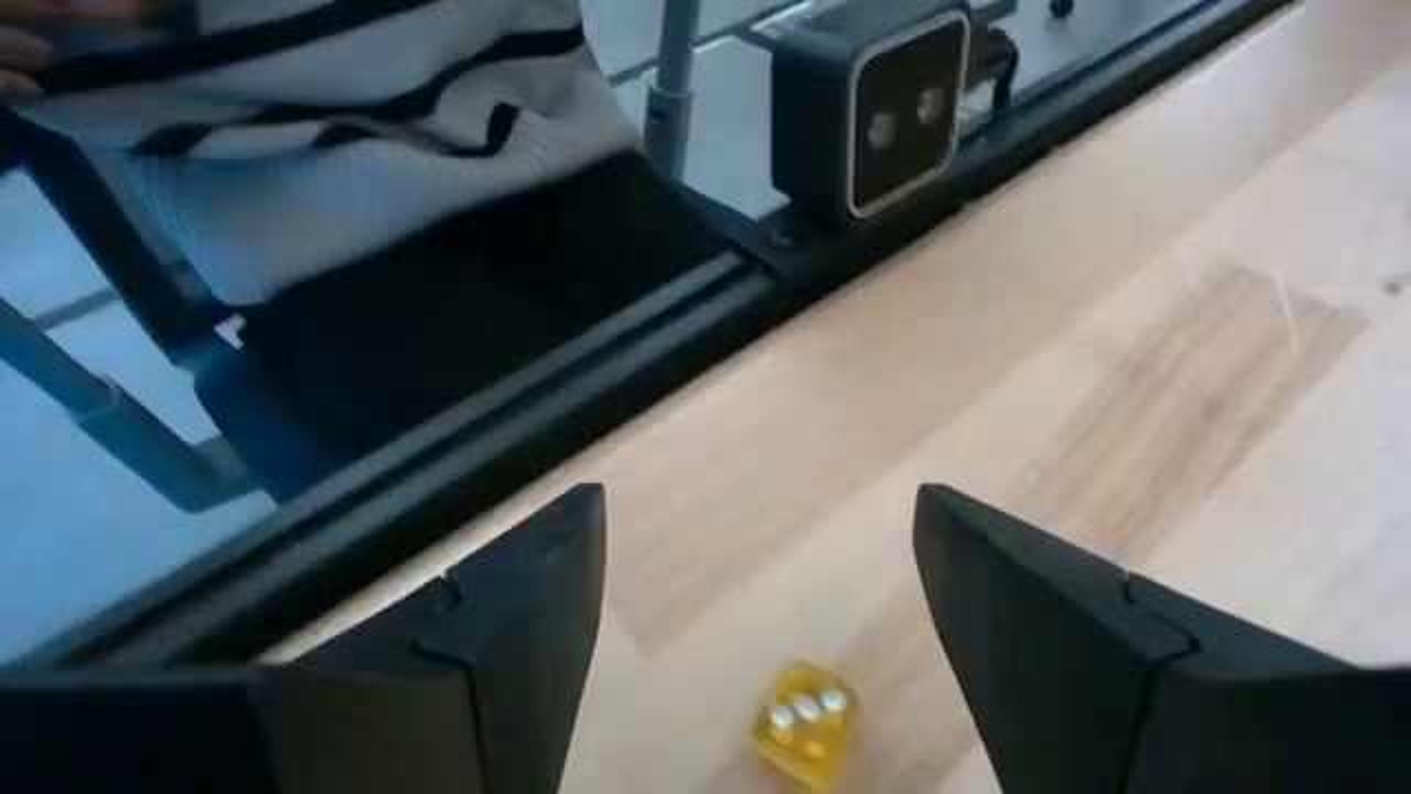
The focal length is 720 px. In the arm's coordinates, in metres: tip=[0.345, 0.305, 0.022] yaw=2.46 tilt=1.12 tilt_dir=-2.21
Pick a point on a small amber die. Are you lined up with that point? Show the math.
Small amber die: at (805, 728)
Going straight down, the gripper lands at: (771, 609)
Gap right in the image ≈ 0.005 m
Gap up in the image ≈ -0.023 m
Image right, in the arm's axes = (cos(yaw), sin(yaw)) = (cos(2.46), sin(2.46)) = (-0.777, 0.630)
Image up, in the arm's axes = (-sin(yaw), cos(yaw)) = (-0.630, -0.777)
Move = gap right * image right + gap up * image up = 0.005 * (-0.777, 0.630) + (-0.023) * (-0.630, -0.777) = (0.011, 0.021) m
Target = tip + move = (0.345, 0.305) + (0.011, 0.021) = (0.356, 0.326) m
Distance to move = sqrt(0.011^2 + 0.021^2) = 0.024 m
Lined up (within 0.02 m)? 0.024 >= 0.02, so no
